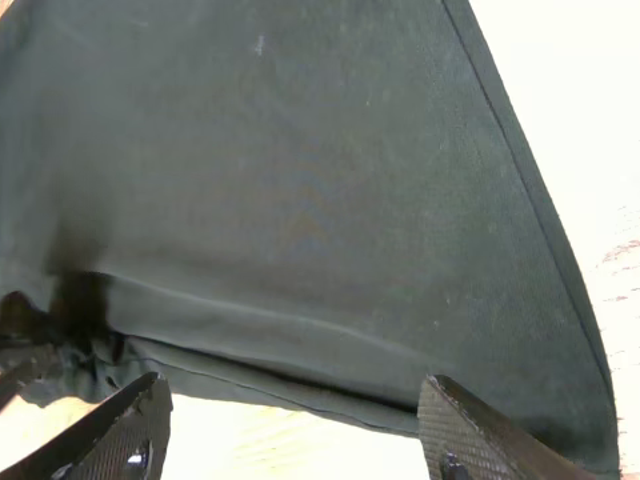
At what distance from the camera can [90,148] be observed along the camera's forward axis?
1.161 ft

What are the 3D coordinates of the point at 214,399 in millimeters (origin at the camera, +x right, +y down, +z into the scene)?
(-86, 129, 344)

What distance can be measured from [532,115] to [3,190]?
1.618 feet

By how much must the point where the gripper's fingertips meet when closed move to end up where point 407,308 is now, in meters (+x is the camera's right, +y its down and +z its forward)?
(0.055, 0.005, 0.155)

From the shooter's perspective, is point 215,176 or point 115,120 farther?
point 115,120

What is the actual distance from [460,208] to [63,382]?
406 millimetres

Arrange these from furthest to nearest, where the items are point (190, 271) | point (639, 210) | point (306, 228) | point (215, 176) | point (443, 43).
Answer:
point (190, 271), point (215, 176), point (306, 228), point (443, 43), point (639, 210)

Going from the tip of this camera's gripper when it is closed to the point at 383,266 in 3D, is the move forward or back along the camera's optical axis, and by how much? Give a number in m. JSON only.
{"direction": "forward", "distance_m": 0.156}

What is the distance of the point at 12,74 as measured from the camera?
1.258ft

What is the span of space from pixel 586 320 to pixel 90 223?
1.228 ft

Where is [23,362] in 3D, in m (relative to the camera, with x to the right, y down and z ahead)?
(-0.219, 0.090, 0.305)

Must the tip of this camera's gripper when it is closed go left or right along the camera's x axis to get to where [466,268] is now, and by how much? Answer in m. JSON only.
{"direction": "right", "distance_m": 0.082}

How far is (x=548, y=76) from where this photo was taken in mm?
196

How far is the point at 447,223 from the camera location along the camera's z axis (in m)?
0.229

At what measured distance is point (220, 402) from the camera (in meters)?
0.342

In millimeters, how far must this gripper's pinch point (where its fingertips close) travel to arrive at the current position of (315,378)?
204

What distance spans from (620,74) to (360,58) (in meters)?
0.116

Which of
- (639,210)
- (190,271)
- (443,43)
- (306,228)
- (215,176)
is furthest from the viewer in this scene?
(190,271)

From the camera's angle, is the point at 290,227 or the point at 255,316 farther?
the point at 255,316

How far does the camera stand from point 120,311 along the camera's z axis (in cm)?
37.9

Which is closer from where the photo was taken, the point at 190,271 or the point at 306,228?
the point at 306,228

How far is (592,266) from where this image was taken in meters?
0.204

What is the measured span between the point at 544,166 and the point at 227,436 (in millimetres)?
300

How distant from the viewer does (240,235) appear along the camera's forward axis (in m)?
0.295

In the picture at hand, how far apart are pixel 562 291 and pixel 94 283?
1.219 ft

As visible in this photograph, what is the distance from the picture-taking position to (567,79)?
0.633ft

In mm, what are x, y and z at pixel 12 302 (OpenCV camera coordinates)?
(-336, 68, 450)
